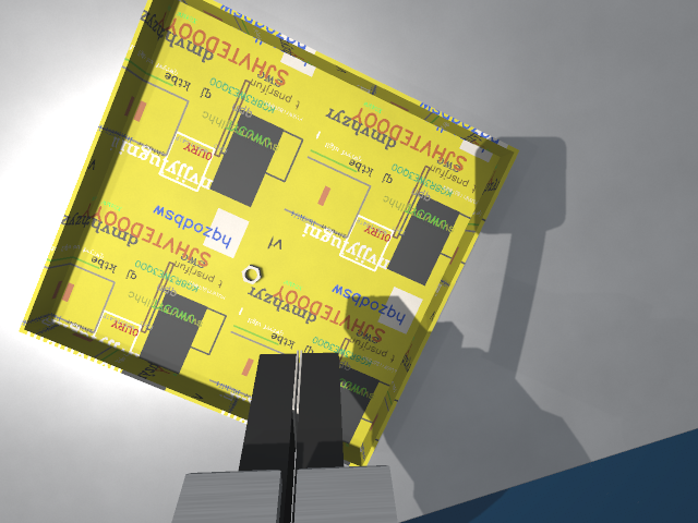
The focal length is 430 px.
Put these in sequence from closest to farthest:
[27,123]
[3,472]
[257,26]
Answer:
[257,26]
[27,123]
[3,472]

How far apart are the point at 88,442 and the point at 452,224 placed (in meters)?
0.254

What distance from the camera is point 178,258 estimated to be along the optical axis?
0.246 m

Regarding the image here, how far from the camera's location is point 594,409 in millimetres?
269

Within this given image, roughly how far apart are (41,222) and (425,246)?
220 mm

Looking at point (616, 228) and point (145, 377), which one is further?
point (616, 228)

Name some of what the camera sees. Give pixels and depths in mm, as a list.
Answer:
- nut (250, 280): 245 mm
- tray (269, 193): 244 mm

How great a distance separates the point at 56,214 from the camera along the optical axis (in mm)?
244

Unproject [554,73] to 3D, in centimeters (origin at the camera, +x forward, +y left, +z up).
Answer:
(24.5, -11.7, 10.7)

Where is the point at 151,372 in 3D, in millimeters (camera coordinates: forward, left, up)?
(243, 112, -63)

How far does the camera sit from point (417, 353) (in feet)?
0.780

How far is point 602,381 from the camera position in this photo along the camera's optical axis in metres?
0.268

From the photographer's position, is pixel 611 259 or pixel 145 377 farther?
pixel 611 259

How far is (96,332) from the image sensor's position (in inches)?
9.80

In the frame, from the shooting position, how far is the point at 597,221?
0.839 feet

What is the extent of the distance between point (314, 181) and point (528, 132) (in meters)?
0.127

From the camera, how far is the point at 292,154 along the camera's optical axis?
242mm

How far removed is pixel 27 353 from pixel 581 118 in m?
0.351
